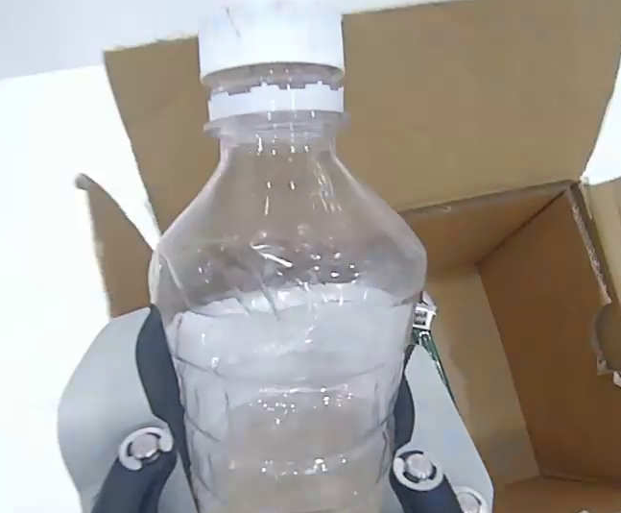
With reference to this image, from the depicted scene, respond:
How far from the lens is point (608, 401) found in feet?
1.095

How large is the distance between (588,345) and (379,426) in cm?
31.5

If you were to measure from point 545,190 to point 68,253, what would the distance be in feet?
1.426

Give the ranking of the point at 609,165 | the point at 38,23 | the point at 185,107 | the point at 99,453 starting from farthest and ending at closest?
the point at 38,23, the point at 609,165, the point at 185,107, the point at 99,453

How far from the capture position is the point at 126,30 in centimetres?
135.1

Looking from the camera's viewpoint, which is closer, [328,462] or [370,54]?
[328,462]

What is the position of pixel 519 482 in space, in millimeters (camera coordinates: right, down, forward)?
(205, 215, 415)

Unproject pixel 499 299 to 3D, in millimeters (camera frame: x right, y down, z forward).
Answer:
(188, 42, 465)

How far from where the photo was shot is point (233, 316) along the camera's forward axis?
0.095 metres

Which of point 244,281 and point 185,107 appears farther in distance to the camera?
point 185,107

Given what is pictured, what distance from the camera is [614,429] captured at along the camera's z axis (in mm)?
330

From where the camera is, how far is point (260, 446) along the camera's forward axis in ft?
0.327

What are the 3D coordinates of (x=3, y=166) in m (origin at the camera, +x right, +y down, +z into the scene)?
(-0.326, -0.097, 0.492)

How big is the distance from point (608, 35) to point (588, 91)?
3.2 centimetres

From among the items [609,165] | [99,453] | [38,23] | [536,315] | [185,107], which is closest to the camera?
[99,453]

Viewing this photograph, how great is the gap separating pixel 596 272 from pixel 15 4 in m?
1.598

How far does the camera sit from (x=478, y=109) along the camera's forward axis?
30.2 cm

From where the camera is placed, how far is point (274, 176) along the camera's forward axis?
104 millimetres

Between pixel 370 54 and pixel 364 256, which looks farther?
pixel 370 54

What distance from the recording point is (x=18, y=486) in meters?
0.376

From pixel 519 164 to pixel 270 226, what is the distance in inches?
11.27

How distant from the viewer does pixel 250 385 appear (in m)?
0.096

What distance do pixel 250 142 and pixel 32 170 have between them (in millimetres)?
483
